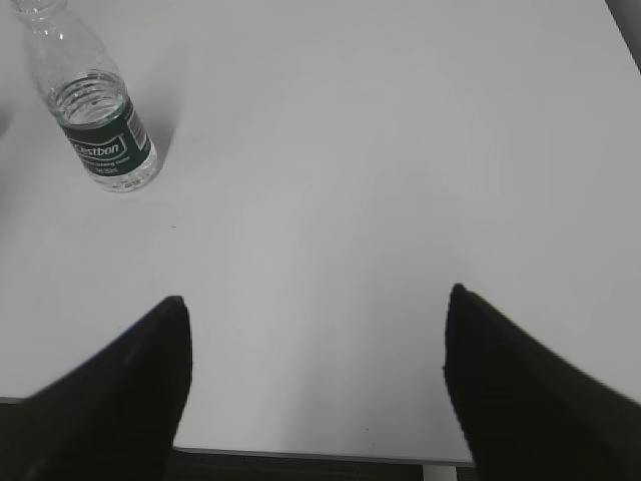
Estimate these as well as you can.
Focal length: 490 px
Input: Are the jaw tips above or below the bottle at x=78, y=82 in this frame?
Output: Below.
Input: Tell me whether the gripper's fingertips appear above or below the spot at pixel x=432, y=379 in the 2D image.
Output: Above.
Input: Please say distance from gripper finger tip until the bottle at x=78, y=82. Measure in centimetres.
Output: About 30.0 centimetres.
